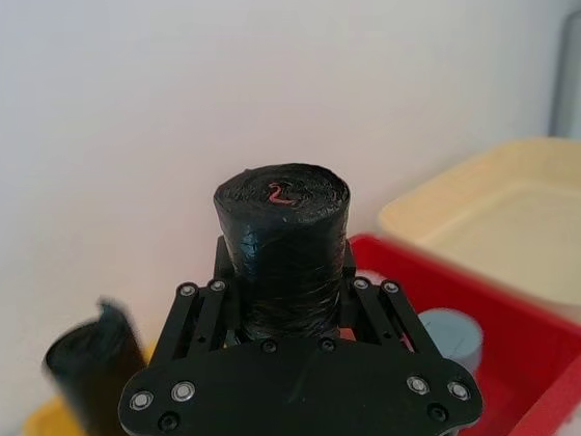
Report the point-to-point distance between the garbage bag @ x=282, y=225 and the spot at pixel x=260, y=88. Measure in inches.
The vector from the garbage bag @ x=282, y=225 to the spot at pixel x=260, y=88 has a length of 11.4 in.
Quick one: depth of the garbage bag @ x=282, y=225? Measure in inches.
The garbage bag @ x=282, y=225 is at a depth of 5.1 in.
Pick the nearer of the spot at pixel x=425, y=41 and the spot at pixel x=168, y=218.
In the depth comparison of the spot at pixel x=425, y=41 and the spot at pixel x=168, y=218, the closer one is the spot at pixel x=168, y=218.
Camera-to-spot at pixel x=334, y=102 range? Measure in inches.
The photo places the spot at pixel x=334, y=102 at a depth of 17.4 in.
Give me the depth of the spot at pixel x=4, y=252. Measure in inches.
Relative to the camera, the spot at pixel x=4, y=252 sits at a depth of 12.5 in.
